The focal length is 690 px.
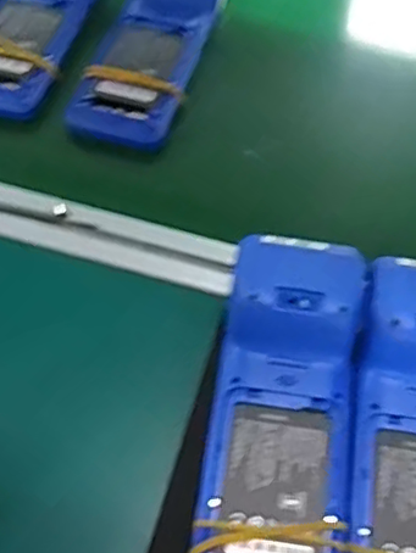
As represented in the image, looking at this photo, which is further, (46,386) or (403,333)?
(46,386)

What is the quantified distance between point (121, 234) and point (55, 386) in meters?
0.112

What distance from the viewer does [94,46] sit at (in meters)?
0.584

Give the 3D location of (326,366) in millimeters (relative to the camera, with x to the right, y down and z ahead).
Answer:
(71, 54, 413)

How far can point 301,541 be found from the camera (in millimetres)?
366

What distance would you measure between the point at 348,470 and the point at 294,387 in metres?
0.056

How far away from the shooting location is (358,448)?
39.5cm

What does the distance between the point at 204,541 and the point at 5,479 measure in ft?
0.461

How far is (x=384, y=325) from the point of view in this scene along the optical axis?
15.80 inches

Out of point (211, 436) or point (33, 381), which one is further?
point (33, 381)

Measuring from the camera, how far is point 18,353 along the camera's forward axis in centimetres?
45.4

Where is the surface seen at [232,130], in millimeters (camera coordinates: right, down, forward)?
(20, -119, 555)

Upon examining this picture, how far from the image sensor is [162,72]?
564mm

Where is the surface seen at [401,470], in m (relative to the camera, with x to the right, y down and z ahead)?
(0.110, 0.110, 0.386)

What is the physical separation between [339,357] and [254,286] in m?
0.067

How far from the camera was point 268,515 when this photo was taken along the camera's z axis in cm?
37.4

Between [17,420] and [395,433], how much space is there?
237 millimetres

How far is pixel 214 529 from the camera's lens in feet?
1.219

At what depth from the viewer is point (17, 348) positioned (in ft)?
1.491

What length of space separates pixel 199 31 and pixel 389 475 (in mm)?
406

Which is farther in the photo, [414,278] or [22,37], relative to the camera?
[22,37]

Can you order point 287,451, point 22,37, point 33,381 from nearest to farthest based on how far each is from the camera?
point 287,451 < point 33,381 < point 22,37

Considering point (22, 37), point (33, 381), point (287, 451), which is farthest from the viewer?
point (22, 37)
